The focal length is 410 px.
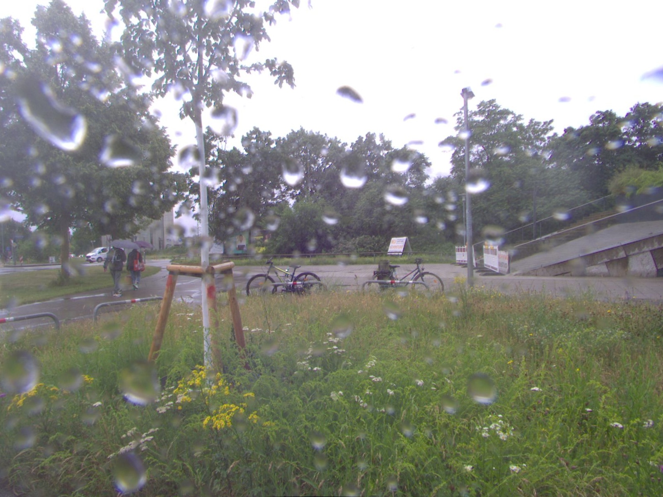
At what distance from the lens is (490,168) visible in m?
41.7

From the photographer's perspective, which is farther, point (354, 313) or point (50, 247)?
point (50, 247)

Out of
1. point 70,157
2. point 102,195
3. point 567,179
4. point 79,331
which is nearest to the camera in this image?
point 79,331

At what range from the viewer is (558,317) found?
545 cm

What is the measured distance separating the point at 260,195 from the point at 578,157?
120 ft

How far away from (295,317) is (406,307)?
2.04 m

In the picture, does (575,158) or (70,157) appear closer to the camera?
(70,157)

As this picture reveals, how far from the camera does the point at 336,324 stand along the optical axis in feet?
20.9

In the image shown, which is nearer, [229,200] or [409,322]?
[409,322]

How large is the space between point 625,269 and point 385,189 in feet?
105

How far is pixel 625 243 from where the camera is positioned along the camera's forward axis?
45.8 ft

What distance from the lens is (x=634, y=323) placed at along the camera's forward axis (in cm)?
557

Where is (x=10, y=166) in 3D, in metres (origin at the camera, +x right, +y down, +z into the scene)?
(-11.57, -2.84, 14.18)

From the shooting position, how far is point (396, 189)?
45466mm

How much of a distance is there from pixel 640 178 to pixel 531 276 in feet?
21.9

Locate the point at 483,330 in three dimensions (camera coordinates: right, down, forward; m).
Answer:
(2.06, 1.07, 5.61)

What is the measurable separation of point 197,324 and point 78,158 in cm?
1403

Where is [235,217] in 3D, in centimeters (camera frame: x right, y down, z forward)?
(-1152, -356, 4805)

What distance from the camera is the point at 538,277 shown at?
14.8m

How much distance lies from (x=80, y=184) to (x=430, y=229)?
31172 mm

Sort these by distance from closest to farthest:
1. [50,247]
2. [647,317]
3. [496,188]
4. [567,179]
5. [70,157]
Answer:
[647,317] < [70,157] < [567,179] < [496,188] < [50,247]

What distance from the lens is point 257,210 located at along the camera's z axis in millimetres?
55292

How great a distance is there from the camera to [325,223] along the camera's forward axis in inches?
1739
